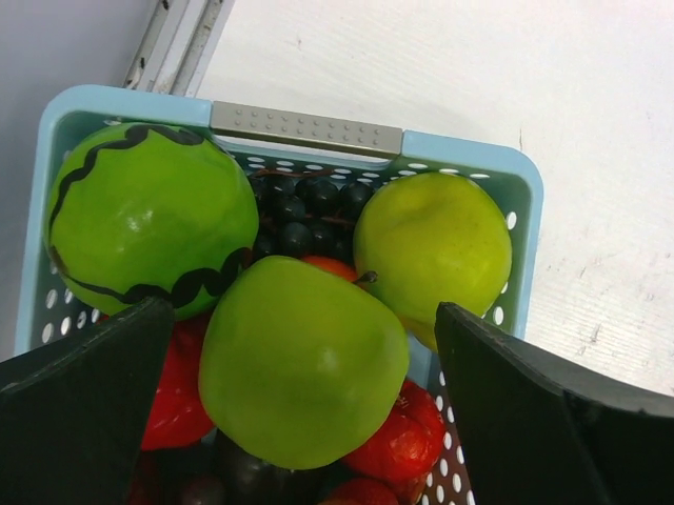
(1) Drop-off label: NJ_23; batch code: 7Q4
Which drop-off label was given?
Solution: NJ_23
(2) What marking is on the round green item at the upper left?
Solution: Dark wavy stripes
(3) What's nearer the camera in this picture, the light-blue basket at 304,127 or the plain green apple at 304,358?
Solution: the plain green apple
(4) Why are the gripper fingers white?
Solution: They aren't white; the gripper fingers are black.
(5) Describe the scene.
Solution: A light-blue basket with perforated sides holds what look like toy fruits and vegetables, including large green ones, red ones and a cluster of small dark balls. It sits on a pale, scuffed surface. Two dark gripper fingers reach in from the lower left and right, on either side of a green fruit.
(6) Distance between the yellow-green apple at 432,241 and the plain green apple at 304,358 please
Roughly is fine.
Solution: 7 centimeters or so.
